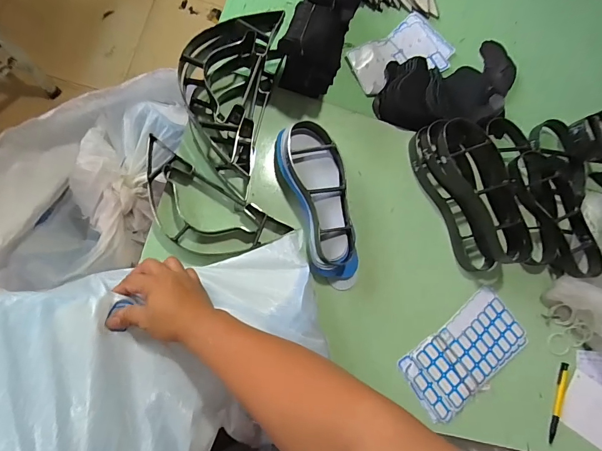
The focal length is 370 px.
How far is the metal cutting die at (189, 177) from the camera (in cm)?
60.6
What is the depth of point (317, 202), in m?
0.596
